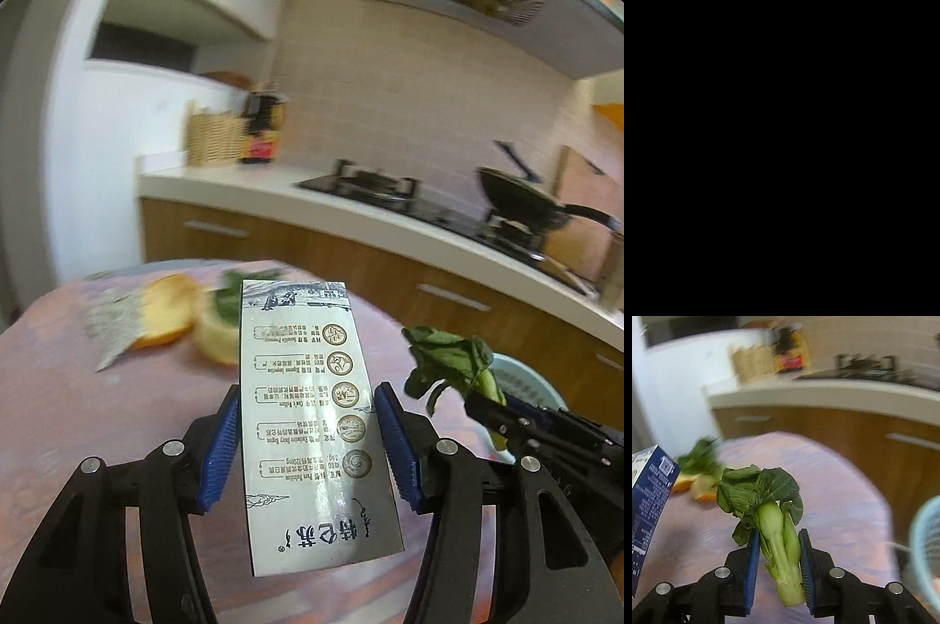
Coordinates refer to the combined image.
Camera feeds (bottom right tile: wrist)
- What distance is the spot at (675, 402) from the camera at? Use a full sentence.
- The camera sees the spot at (675, 402) at a depth of 22.6 inches.
- i need the depth for the bok choy at (771, 517)
Use a full sentence.
- Measured from the camera, the bok choy at (771, 517) is 4.3 inches away.
- What's nearer the camera in this picture, the spot at (696, 459) or the spot at (879, 351)? Use a full sentence.
- Depth-wise, of the spot at (696, 459) and the spot at (879, 351), the nearer is the spot at (696, 459).
- In terms of distance from the camera, does the spot at (912, 389) exceed the spot at (826, 490)?
- yes
- The spot at (823, 519) is further than the spot at (646, 549) by how much? Use a full sentence.
- Measured from the camera, the spot at (823, 519) sits behind the spot at (646, 549) by 4.4 inches.
- Say how far the bok choy at (771, 517) is from the spot at (675, 402). Use a full sentence.
- The distance from the bok choy at (771, 517) to the spot at (675, 402) is 25.6 inches.
